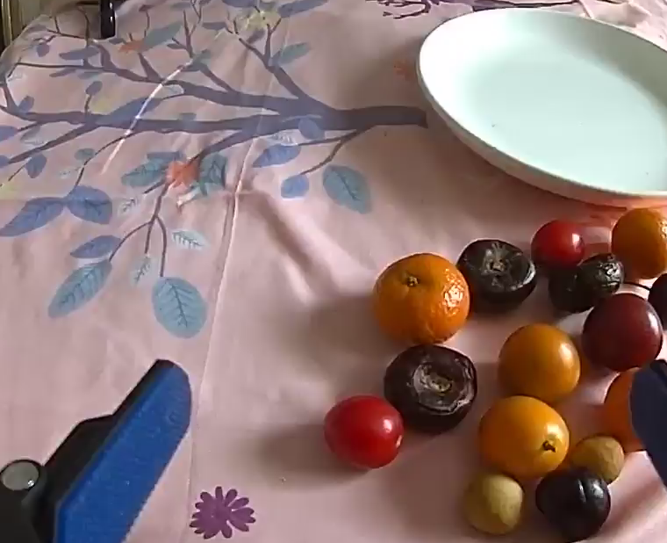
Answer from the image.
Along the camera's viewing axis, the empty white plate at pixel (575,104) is 37.6 cm out.
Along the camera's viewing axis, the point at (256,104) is 39.4 cm out.
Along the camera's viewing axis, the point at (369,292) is 28.0 cm out.
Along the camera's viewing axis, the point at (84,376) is 24.9 cm out.
